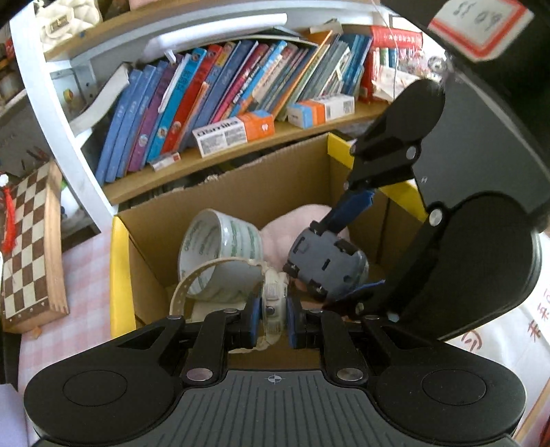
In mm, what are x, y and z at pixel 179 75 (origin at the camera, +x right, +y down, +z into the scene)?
(-170, -286, 366)

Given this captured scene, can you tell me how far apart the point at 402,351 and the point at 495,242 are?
0.166 ft

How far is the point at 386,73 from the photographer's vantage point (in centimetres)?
50.7

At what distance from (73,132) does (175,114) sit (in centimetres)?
19.3

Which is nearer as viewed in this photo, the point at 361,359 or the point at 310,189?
the point at 361,359

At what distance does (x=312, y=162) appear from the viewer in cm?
26.7

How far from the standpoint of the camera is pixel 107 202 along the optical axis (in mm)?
377

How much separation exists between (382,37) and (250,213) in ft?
1.989

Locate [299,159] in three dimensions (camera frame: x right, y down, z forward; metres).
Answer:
(0.025, -0.082, 0.259)

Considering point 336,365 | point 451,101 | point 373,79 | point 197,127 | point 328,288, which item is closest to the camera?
point 336,365

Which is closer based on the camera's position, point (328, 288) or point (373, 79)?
point (328, 288)

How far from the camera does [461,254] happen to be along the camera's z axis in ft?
0.255

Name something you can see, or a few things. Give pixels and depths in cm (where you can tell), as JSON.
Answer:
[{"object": "wooden chessboard", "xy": [27, 240]}, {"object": "pink soft toy", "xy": [292, 226], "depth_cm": 23.4}, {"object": "cream wristwatch", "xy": [273, 299], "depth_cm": 13.5}, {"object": "tape roll", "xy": [220, 250], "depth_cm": 19.7}, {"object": "open cardboard box", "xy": [240, 192], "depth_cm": 25.3}, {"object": "bookshelf", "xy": [240, 89], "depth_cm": 43.0}]

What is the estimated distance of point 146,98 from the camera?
0.369m

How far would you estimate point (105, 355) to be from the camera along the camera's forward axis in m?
0.059

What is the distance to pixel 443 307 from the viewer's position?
81 millimetres

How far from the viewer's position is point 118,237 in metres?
0.194

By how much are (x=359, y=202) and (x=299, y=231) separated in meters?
0.073
